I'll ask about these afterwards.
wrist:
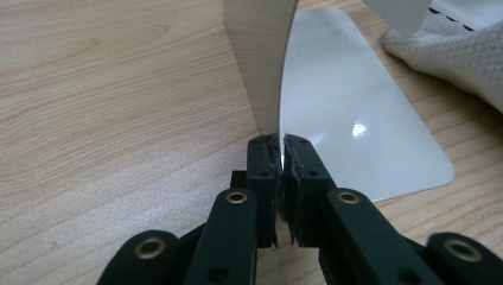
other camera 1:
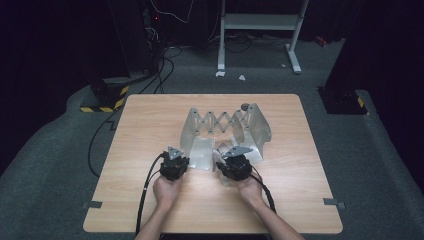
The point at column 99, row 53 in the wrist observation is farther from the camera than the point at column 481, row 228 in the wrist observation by 4.1 cm.
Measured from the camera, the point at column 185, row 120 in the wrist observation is 12.7 cm away.
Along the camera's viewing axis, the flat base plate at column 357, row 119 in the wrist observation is 13.4 cm out.
